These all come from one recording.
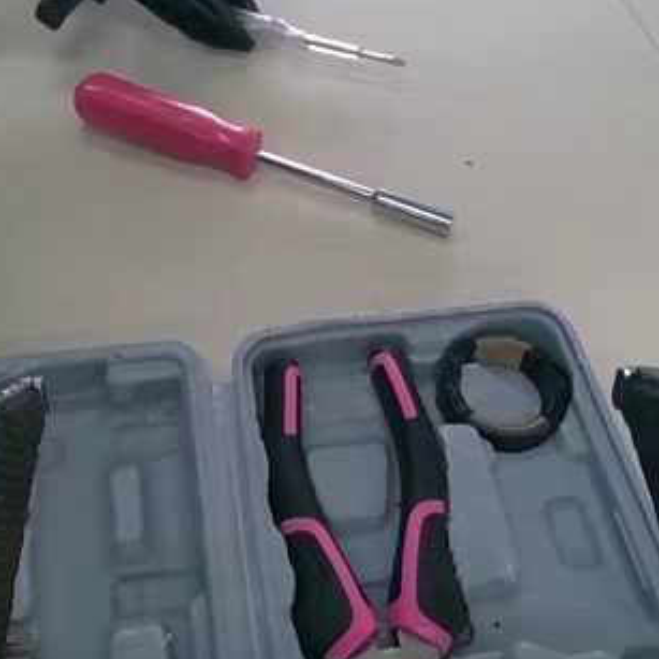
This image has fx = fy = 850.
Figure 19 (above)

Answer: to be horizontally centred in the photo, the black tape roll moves left.
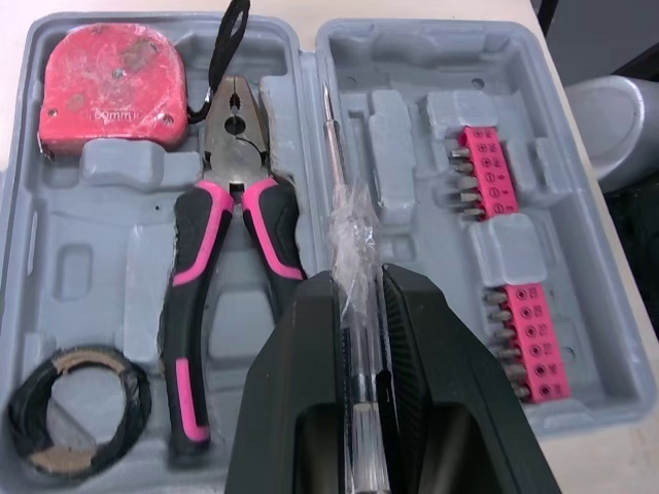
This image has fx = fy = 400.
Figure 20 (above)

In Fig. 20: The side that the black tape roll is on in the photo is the left.
